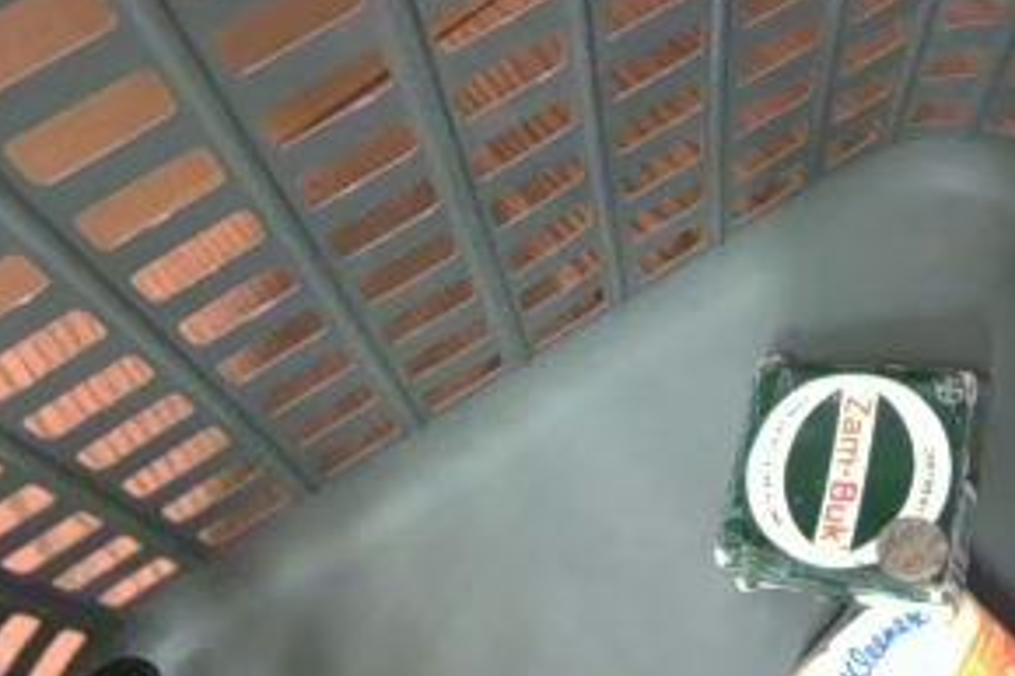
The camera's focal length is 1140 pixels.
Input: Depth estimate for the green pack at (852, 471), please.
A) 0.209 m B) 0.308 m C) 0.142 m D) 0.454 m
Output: B
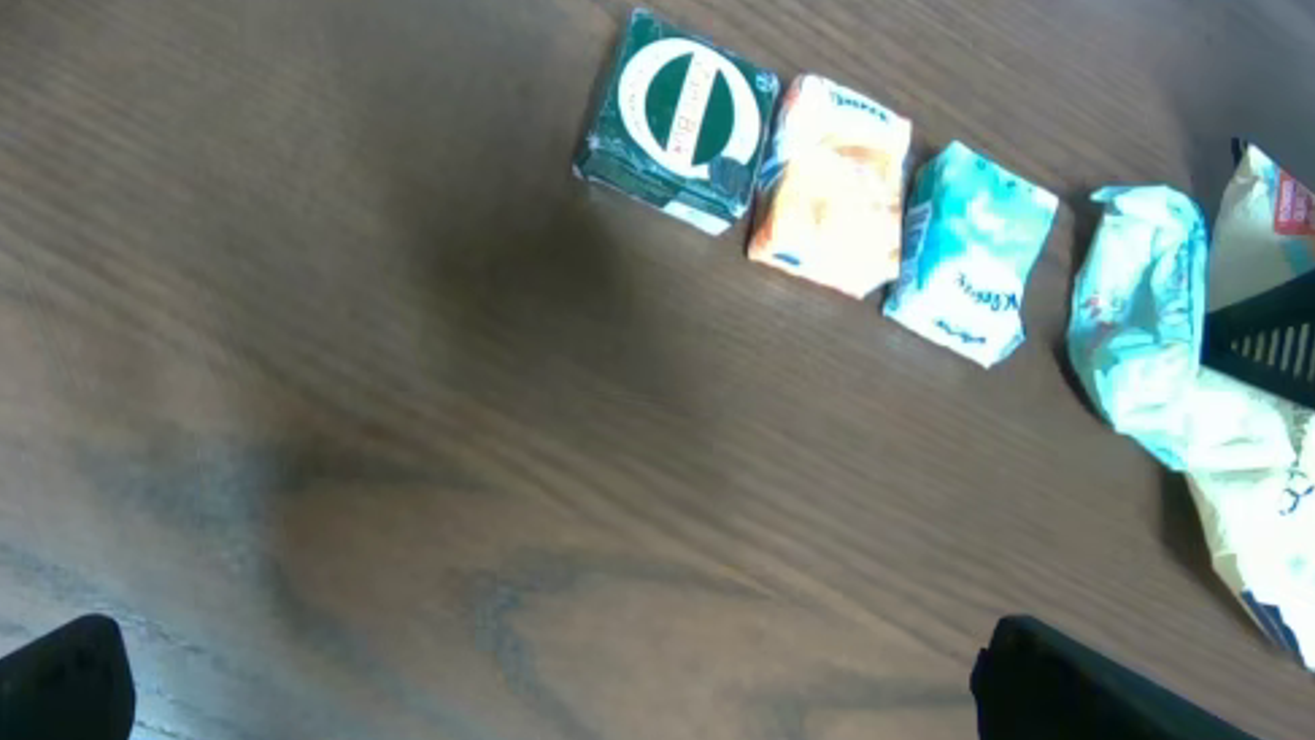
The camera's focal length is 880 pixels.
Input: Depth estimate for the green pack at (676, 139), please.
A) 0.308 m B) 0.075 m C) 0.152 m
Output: A
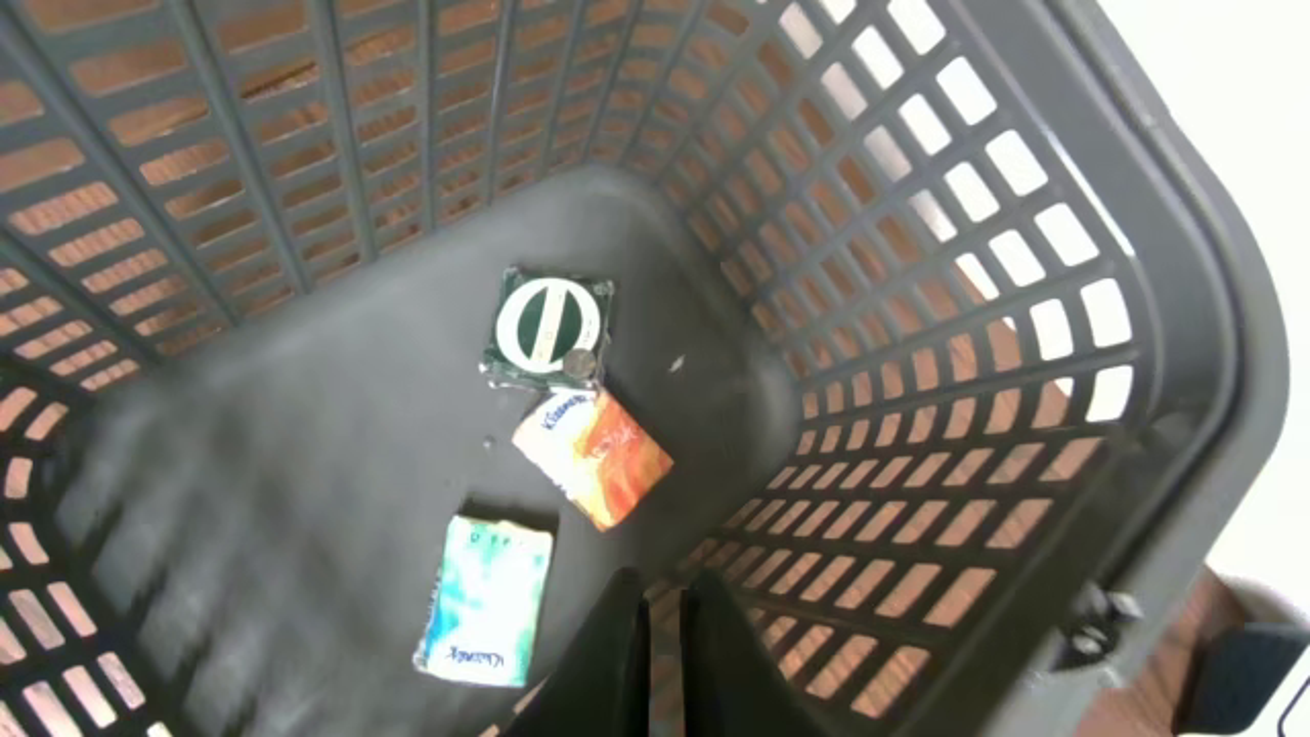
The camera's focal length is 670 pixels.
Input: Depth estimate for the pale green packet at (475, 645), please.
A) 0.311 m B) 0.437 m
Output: A
